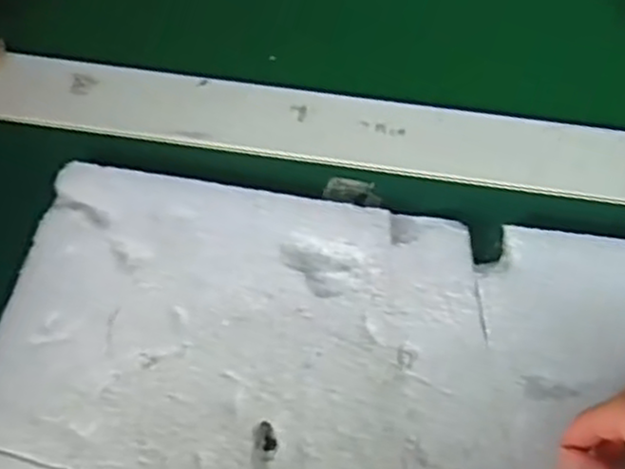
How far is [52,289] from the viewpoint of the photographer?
0.39m

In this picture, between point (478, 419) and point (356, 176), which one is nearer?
point (478, 419)

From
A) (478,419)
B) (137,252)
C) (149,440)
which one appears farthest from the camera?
(137,252)

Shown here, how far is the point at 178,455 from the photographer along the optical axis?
13.45 inches

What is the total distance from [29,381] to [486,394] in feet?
0.69

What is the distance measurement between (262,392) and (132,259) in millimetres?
94

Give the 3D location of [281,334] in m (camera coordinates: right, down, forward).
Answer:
(-0.012, 0.047, 0.351)

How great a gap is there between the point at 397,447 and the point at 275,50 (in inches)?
9.11

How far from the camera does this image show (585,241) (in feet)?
1.07

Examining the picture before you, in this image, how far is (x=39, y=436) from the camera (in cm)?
36.4

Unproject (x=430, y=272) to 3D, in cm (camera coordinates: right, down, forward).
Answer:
(5.6, 1.8, 34.2)

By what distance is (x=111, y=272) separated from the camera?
383mm

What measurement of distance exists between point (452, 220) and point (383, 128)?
2.65 inches

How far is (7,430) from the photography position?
370 mm

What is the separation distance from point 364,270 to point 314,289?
0.03m

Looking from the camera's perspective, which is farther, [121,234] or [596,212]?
[121,234]

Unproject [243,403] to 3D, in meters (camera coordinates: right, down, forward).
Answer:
(-0.028, 0.077, 0.346)

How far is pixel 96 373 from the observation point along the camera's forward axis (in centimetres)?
36.8

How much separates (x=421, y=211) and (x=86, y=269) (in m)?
0.16

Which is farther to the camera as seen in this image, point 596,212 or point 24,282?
point 24,282

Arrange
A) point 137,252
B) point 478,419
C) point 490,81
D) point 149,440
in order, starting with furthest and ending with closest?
point 490,81 → point 137,252 → point 149,440 → point 478,419

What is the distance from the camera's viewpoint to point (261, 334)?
35.4cm

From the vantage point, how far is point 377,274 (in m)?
0.35
